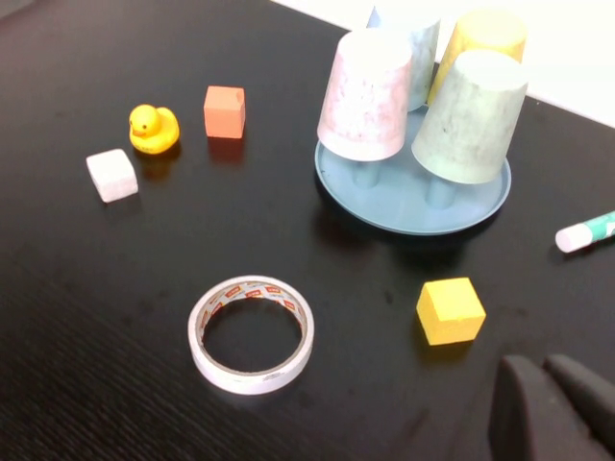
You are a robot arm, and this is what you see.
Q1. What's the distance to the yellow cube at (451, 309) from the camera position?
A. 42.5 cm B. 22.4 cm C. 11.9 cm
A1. A

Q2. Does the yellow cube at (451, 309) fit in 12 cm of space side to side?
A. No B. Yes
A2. B

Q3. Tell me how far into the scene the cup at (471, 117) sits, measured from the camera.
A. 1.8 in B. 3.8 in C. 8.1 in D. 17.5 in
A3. D

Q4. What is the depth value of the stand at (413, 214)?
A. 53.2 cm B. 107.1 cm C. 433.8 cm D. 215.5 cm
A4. A

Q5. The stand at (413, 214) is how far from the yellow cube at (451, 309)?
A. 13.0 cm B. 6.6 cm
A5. A

